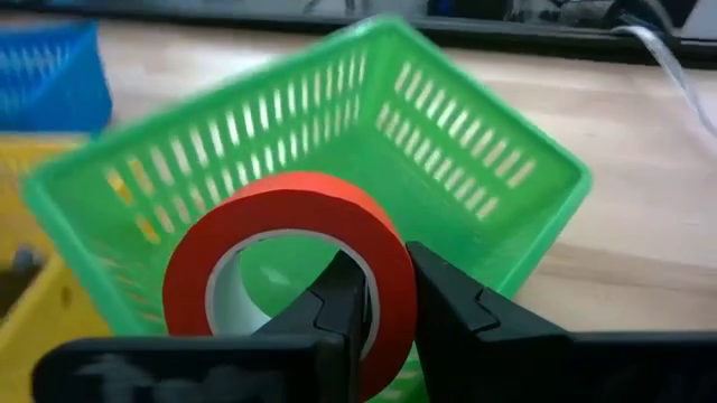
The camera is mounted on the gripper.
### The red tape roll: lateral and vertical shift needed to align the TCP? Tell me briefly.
About 0.8 in to the left and 1.1 in up.

